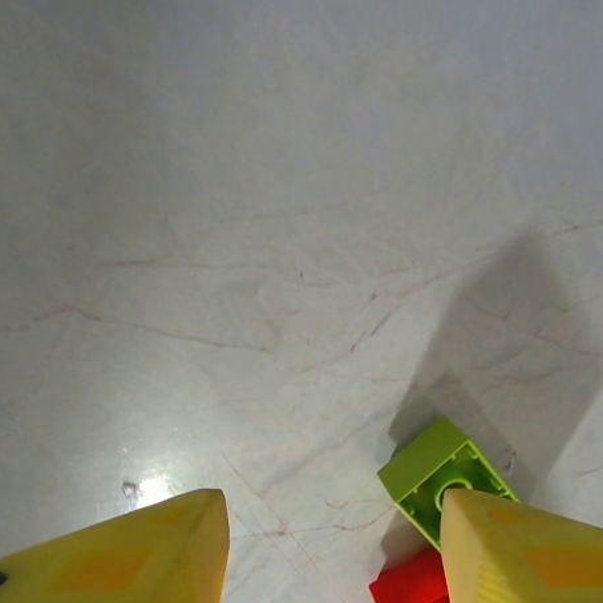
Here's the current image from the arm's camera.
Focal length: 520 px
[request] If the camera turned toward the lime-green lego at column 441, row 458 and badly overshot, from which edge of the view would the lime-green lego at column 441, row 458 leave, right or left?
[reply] left
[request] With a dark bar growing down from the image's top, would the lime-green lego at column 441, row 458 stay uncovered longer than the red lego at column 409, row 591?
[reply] no
